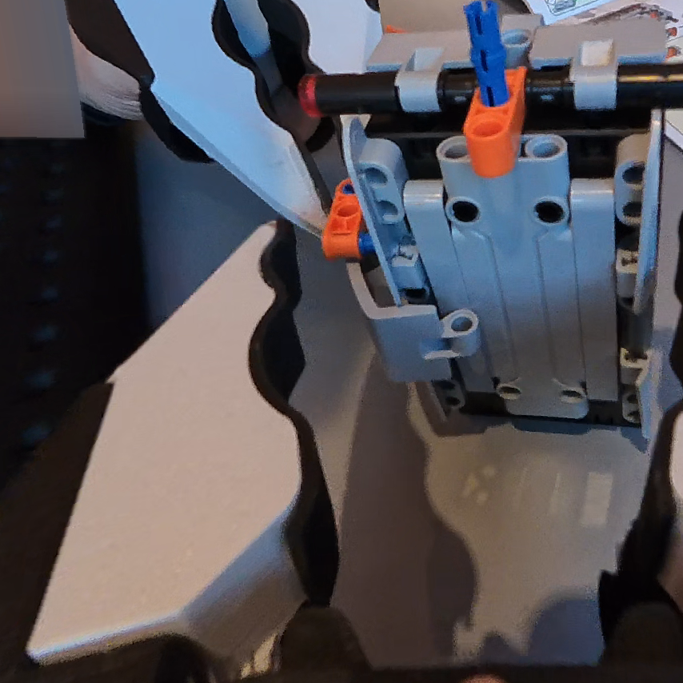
I need to know: is the point at [438, 629] over 400mm from the camera?
Answer:
No.
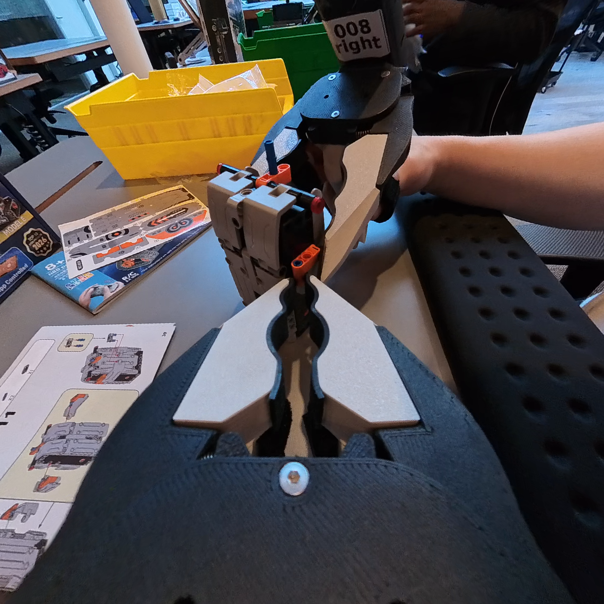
I need to know: is the point at [132, 396] over 400mm from the camera?
Answer:
No.
